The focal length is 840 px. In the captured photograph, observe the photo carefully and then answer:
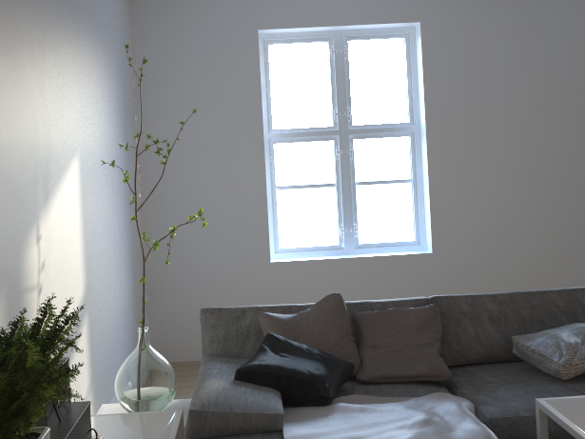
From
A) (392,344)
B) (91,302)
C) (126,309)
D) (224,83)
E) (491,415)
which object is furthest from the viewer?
(224,83)

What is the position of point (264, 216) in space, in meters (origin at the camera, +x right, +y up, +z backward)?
(-0.20, 0.02, -6.22)

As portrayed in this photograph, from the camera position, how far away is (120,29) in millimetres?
5577

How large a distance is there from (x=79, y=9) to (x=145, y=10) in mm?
1956

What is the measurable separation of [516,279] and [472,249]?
406mm

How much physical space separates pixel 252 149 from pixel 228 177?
0.27 m

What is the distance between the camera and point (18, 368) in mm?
1964

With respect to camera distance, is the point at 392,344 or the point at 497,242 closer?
the point at 392,344

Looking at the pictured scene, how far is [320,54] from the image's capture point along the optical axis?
21.1 ft

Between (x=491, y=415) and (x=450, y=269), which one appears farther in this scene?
(x=450, y=269)

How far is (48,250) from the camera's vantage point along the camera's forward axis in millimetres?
3314

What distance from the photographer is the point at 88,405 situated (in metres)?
2.73

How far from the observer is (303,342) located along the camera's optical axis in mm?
3781

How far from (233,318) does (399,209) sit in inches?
112

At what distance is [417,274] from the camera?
6.30 metres

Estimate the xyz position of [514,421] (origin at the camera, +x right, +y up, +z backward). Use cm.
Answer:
(82, -75, -320)

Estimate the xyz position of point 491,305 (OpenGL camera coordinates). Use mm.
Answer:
(936, -401, -4018)

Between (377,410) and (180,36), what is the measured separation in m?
3.71

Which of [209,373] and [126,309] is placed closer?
[209,373]

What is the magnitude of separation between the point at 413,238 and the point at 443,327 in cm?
258

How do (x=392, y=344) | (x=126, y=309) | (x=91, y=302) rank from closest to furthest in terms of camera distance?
(x=392, y=344) < (x=91, y=302) < (x=126, y=309)

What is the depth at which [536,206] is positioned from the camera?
20.7 ft

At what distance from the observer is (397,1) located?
20.2ft
